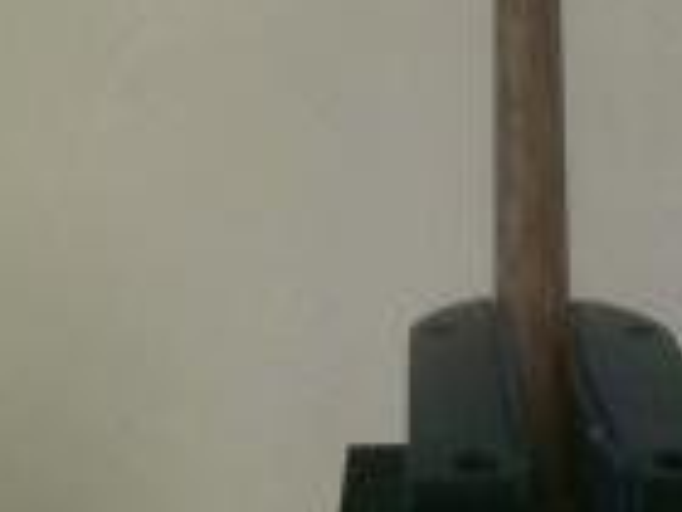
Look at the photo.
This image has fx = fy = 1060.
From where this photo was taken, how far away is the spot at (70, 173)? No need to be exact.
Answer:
10 inches
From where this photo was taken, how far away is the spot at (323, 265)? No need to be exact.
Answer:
7 inches
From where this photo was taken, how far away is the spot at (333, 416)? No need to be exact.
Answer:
7 inches
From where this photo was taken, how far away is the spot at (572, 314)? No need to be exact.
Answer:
4 inches
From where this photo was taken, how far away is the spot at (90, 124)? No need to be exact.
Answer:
10 inches
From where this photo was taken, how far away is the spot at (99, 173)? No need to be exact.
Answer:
9 inches
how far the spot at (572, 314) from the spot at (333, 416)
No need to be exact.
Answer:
3 inches
